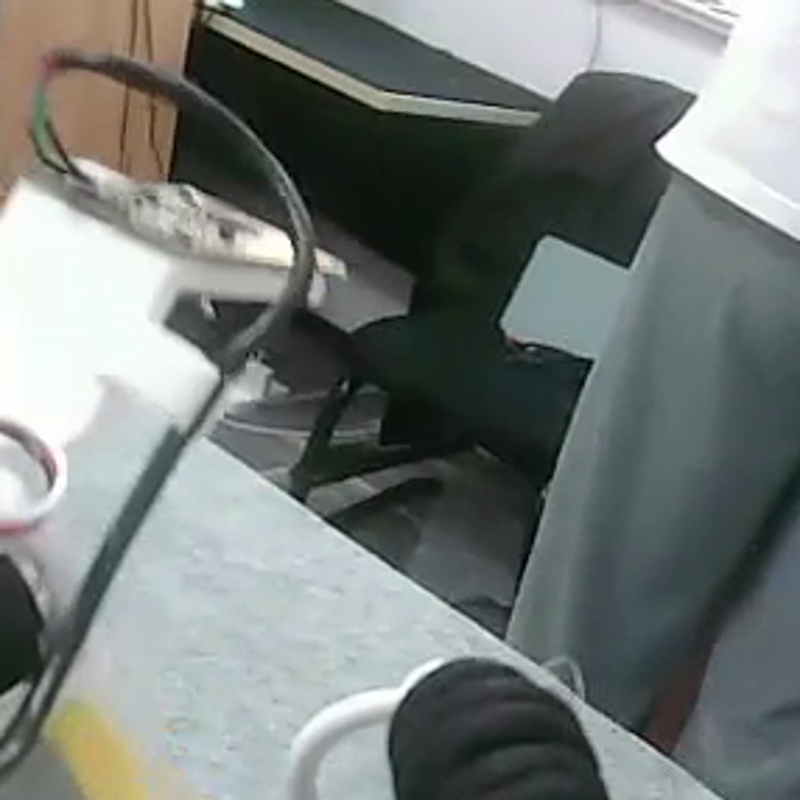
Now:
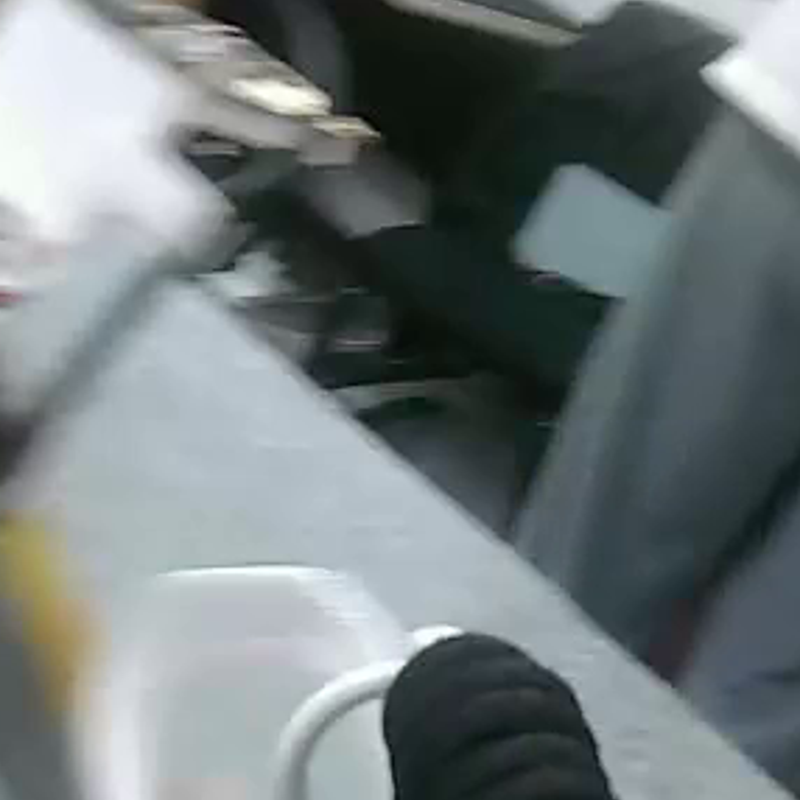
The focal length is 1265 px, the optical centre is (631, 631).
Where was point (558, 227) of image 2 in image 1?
[538, 300]
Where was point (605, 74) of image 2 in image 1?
[564, 138]
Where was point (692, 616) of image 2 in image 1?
[695, 660]
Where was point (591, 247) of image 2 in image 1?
[573, 314]
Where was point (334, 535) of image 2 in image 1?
[335, 631]
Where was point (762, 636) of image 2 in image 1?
[764, 673]
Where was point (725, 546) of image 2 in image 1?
[719, 590]
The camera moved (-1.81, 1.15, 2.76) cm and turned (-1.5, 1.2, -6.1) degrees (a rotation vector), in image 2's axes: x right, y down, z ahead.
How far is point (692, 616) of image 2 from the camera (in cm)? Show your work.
Same point in image 1: (695, 660)
Lens distortion: small
Without the rotation = (695, 660) rotated by (1.5, -1.2, 6.1) degrees = (667, 632)
Disparity in x = 667 - 692 = -25 px
Pixels from centre = 667 - 631 = 36 px
Depth = (focal length * move right - pixels from centre * move ahead) / disparity = (1265 * (-1.81) - 36 * 2.76) / (-25) = (-2289.65 - 99.36) / (-25) = -2389.01 / (-25) = 95.6 cm
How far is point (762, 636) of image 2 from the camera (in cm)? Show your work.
Same point in image 1: (764, 673)
Lens distortion: small
Without the rotation = (764, 673) rotated by (1.5, -1.2, 6.1) degrees = (734, 652)
Disparity in x = 734 - 762 = -28 px
Pixels from centre = 734 - 631 = 103 px
Depth = (focal length * move right - pixels from centre * move ahead) / disparity = (1265 * (-1.81) - 103 * 2.76) / (-28) = (-2289.65 - 284.28) / (-28) = -2573.93 / (-28) = 91.9 cm
